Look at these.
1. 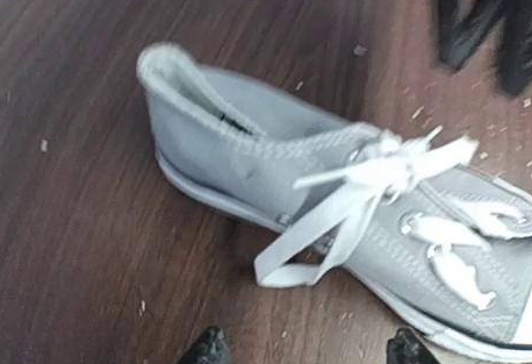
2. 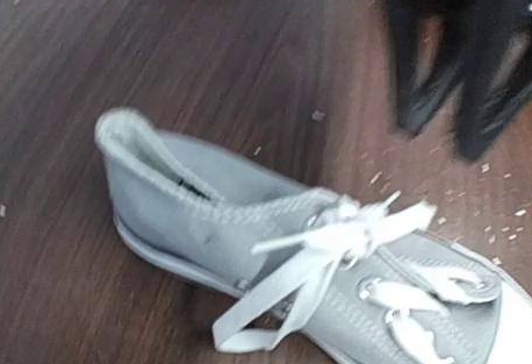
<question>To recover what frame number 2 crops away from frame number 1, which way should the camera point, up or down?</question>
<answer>down</answer>
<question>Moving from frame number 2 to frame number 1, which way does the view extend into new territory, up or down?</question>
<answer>down</answer>
